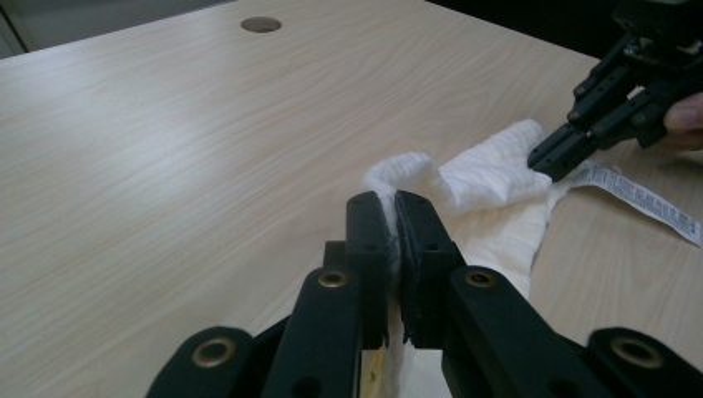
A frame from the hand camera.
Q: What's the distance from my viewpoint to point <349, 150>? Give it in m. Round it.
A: 0.28 m
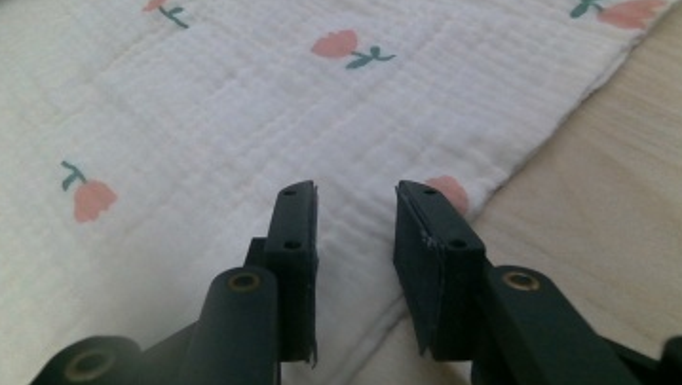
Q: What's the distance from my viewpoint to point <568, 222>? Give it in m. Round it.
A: 0.11 m
